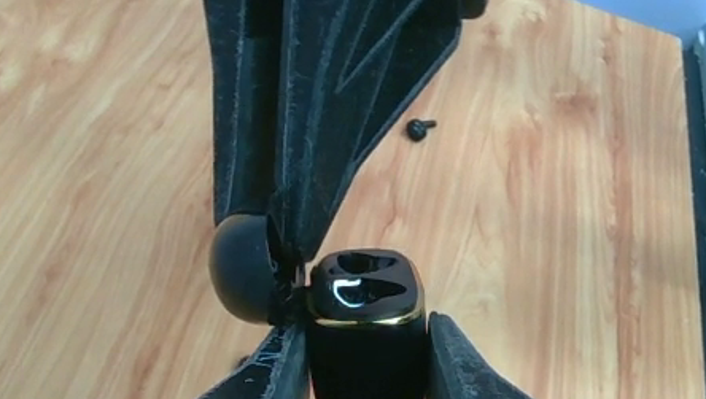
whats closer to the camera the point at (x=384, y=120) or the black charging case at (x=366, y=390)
The black charging case at (x=366, y=390), it seems.
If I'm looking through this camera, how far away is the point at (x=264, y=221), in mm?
Maybe 143 millimeters.
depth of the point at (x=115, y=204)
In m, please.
Approximately 0.463 meters.
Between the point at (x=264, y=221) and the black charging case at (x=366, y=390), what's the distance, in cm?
~4.1 centimeters
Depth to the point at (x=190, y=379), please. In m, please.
Roughly 0.401 meters from the viewpoint.
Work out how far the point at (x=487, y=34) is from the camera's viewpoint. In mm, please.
Looks like 661 millimeters.
